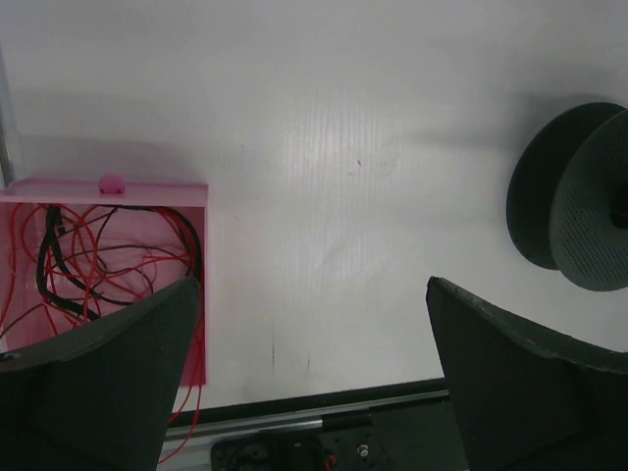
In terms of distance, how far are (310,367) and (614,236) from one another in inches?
14.03

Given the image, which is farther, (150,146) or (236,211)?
(236,211)

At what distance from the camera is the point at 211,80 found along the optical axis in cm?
32.6

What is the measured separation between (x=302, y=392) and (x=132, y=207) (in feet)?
0.910

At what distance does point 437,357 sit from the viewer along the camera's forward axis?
481mm

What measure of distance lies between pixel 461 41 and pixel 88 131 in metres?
0.346

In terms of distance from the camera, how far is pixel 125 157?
33.0cm

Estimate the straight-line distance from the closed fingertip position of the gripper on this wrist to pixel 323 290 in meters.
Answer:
0.268

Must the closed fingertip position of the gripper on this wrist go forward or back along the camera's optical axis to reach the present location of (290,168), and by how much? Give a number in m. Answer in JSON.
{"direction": "forward", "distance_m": 0.215}

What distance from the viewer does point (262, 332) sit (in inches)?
16.31

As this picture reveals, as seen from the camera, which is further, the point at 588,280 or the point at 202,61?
the point at 588,280

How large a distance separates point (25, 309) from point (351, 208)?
302 mm

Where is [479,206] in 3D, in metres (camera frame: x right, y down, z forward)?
(0.181, -0.039, 0.425)

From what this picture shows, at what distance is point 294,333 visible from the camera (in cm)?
42.4

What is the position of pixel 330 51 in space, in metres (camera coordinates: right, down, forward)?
(0.012, -0.169, 0.340)

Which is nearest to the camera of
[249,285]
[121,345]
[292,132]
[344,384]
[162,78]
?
[121,345]

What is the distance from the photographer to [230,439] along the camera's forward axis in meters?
0.447

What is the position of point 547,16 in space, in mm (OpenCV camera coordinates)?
(227, -222, 375)

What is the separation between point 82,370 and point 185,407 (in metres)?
0.395

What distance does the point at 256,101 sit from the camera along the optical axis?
1.114ft

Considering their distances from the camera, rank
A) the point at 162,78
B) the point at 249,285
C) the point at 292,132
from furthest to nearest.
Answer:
the point at 249,285, the point at 292,132, the point at 162,78

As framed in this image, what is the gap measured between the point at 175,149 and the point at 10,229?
138mm

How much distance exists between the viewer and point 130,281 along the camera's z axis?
0.359 m

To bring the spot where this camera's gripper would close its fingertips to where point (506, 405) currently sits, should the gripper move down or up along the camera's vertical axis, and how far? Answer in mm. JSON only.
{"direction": "down", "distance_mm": 21}

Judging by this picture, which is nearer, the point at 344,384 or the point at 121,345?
the point at 121,345

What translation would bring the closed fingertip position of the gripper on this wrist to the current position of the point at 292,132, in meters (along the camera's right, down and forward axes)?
(-0.020, -0.117, 0.206)

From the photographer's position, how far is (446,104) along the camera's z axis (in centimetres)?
37.9
